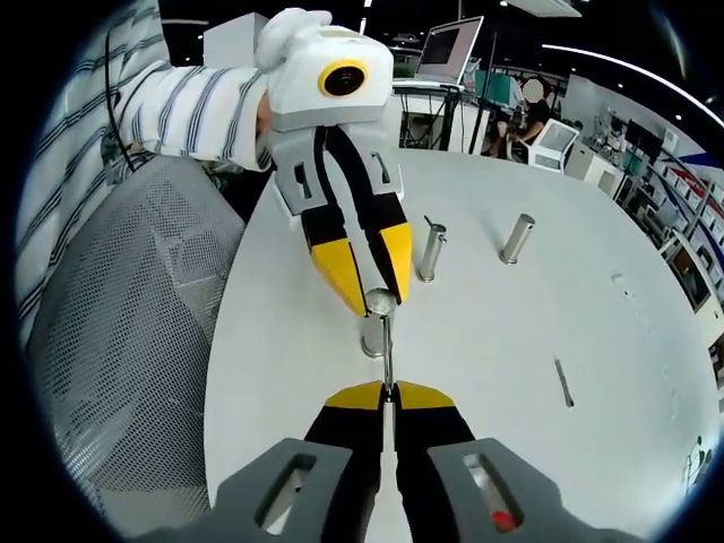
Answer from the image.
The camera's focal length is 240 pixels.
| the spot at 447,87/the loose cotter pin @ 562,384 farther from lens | The spot at 447,87. |
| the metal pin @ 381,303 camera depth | 141 millimeters. |
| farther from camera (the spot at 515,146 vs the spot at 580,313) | The spot at 515,146. |
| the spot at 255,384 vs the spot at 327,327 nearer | The spot at 255,384. |
